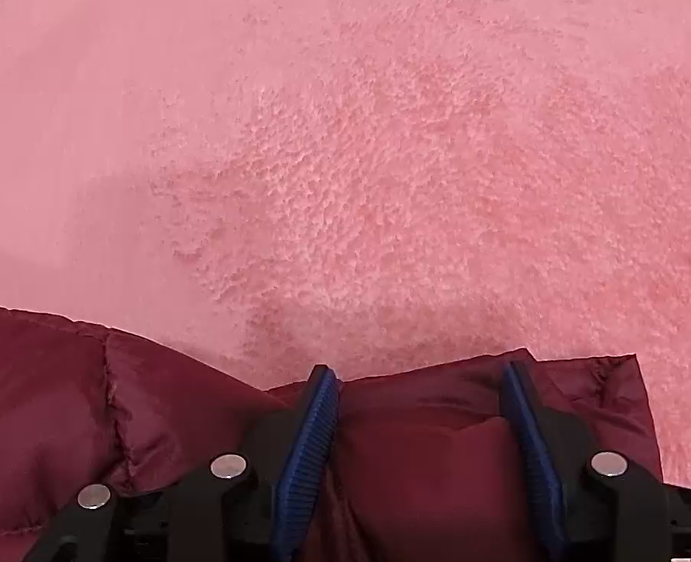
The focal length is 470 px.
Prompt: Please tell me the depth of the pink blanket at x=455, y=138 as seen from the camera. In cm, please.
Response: 17.7

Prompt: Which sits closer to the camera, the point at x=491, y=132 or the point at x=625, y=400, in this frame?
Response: point at x=625, y=400

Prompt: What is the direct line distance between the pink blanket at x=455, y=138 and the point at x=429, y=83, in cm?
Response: 3.4

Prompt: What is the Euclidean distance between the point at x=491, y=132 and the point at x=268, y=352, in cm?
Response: 12.0

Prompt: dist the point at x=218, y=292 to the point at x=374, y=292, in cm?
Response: 5.6

